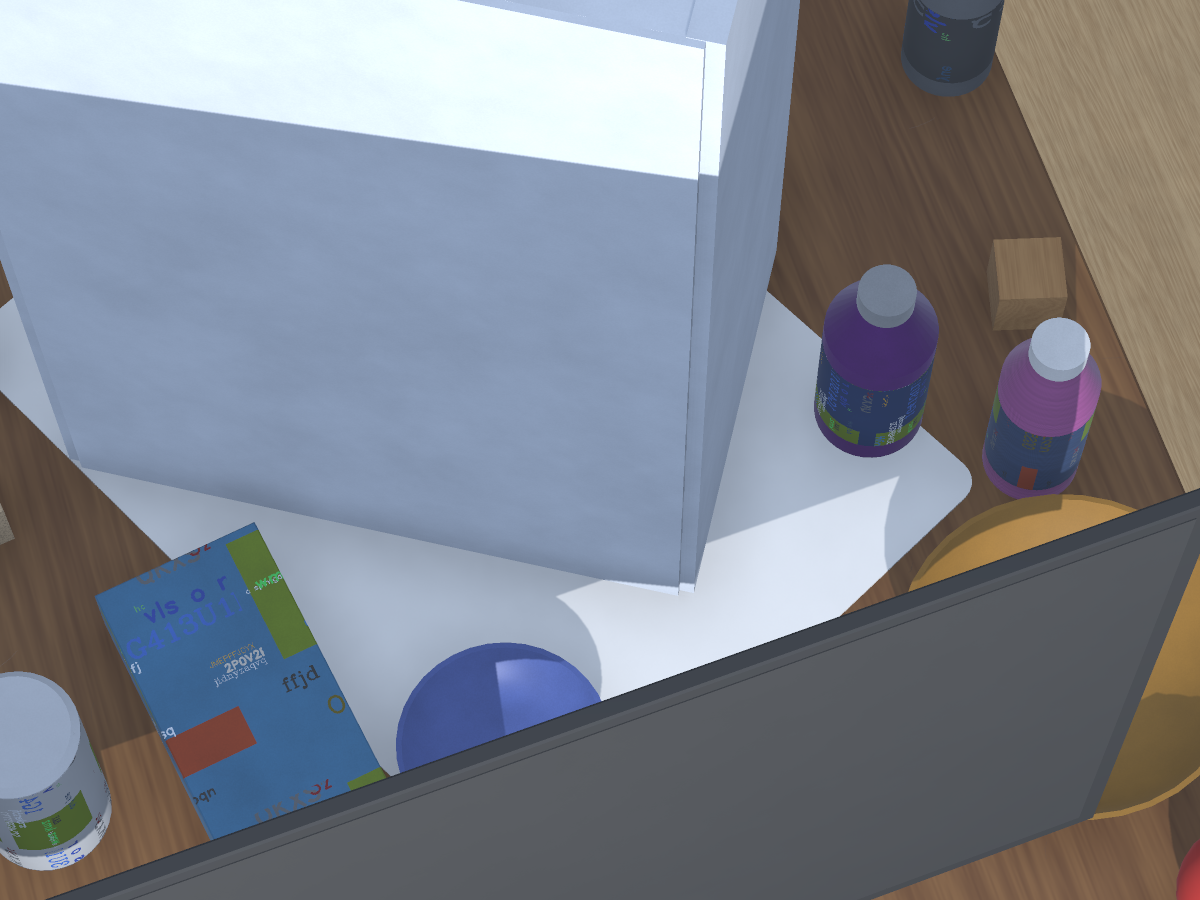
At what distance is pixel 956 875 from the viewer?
1.732 meters

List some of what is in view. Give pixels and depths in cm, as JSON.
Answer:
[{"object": "bottle", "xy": [875, 363], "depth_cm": 173.8}, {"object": "box", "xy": [237, 684], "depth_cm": 173.3}]

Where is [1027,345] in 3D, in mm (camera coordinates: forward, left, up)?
(1734, -221, 54)

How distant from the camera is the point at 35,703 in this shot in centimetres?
164.4

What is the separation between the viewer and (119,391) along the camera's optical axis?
5.656 ft

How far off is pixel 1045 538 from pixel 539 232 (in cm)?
44.5

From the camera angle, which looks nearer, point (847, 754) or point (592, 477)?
point (847, 754)

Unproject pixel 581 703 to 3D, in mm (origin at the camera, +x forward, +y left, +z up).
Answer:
(1755, 10, -133)

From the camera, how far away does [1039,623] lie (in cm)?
132.0

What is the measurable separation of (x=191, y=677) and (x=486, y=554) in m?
0.177

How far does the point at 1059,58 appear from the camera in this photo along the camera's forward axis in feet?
9.236

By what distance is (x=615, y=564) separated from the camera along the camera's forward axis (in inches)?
69.98

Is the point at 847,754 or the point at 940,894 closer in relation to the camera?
the point at 847,754

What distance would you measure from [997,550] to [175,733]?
17.48 inches

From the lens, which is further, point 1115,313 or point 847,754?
point 1115,313

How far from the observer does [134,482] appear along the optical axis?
5.989 ft

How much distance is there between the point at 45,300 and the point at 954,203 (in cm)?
54.0

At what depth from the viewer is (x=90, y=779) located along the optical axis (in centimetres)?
167.9
